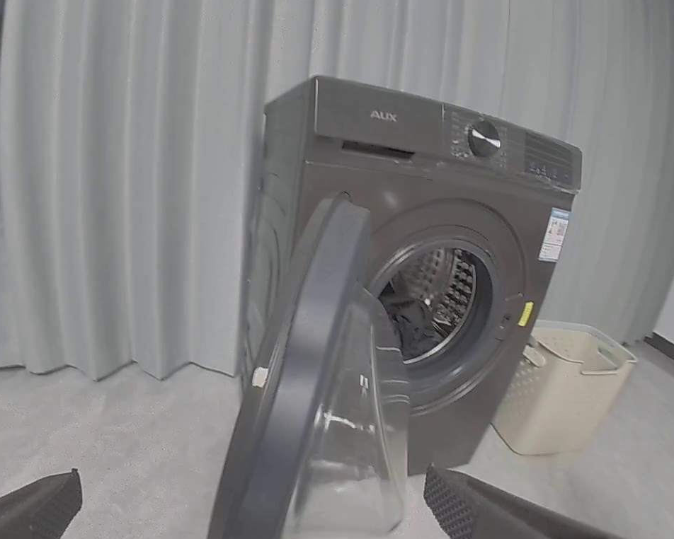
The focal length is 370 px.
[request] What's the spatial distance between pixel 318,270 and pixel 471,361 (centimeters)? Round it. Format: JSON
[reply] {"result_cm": 68}
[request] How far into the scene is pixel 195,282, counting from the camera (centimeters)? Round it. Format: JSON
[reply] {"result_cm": 101}
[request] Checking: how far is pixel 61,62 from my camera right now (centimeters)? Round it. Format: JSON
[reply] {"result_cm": 68}
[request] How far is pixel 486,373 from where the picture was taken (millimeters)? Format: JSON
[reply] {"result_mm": 819}
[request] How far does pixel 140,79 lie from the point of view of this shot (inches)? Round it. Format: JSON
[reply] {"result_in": 31}
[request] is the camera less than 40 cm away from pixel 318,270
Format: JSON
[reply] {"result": true}
